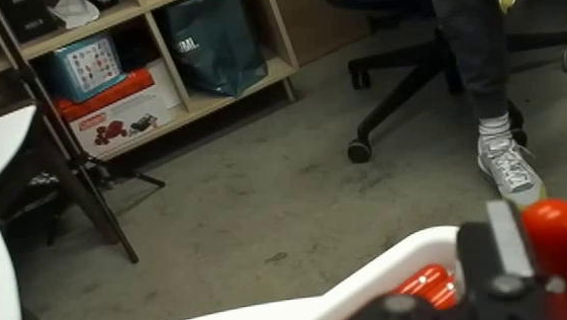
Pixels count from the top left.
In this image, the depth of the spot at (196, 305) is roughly 1.75 m.
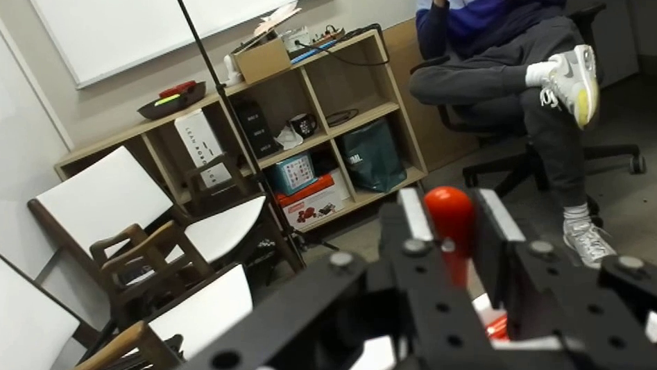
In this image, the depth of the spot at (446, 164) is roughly 2.41 m.
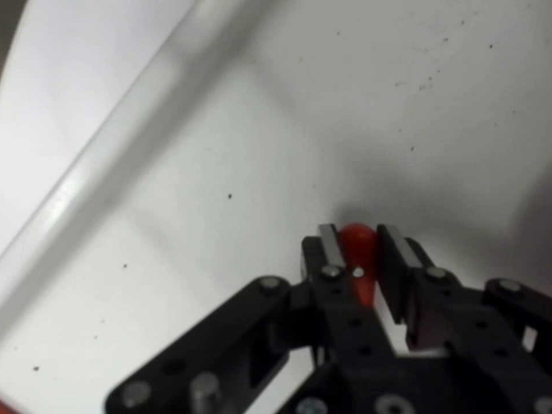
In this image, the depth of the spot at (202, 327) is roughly 0.10 m.
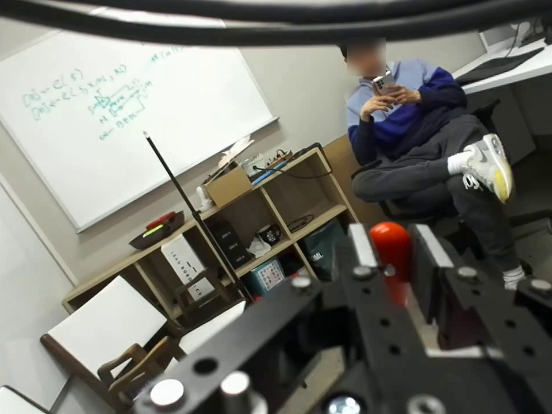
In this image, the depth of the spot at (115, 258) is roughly 2.20 m.
